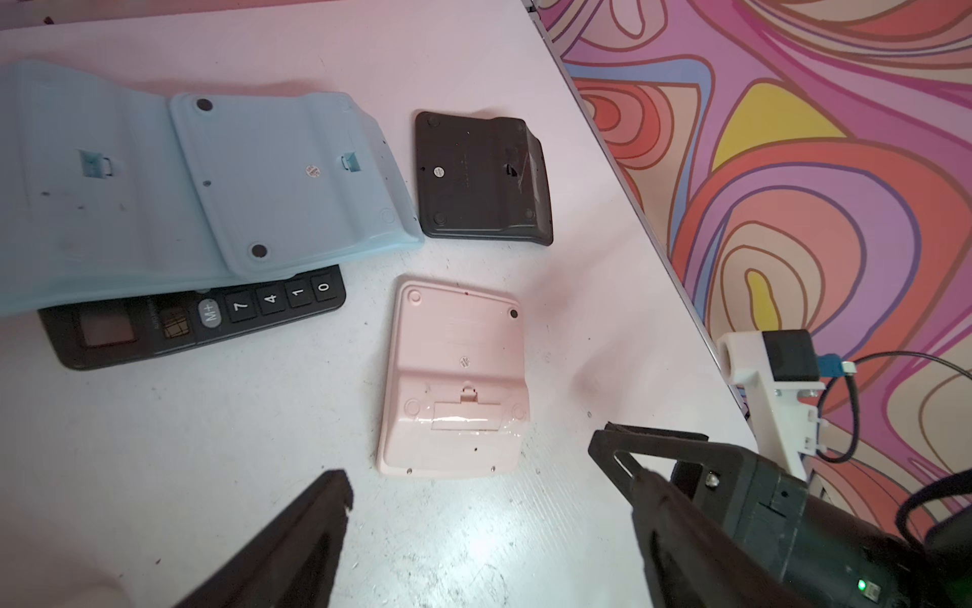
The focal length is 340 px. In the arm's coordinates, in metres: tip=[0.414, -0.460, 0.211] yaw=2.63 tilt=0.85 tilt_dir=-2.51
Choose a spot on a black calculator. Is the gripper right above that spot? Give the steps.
Black calculator: at (109, 332)
Going straight down, the gripper lands at: (386, 439)
Gap right in the picture ≈ -0.152 m
Gap up in the picture ≈ 0.057 m
Picture right, in the arm's axes = (cos(yaw), sin(yaw)) = (cos(2.63), sin(2.63)) = (-0.872, 0.490)
Picture up, in the arm's axes = (-sin(yaw), cos(yaw)) = (-0.490, -0.872)
Move = gap right × picture right + gap up × picture up = -0.152 × (-0.872, 0.490) + 0.057 × (-0.490, -0.872) = (0.105, -0.124) m
New position = tip + move = (0.414, -0.460) + (0.105, -0.124) = (0.519, -0.584) m
Length of the move = √(0.105² + (-0.124)²) = 0.162 m
Lined up (within 0.02 m)? 0.162 ≥ 0.02, so no
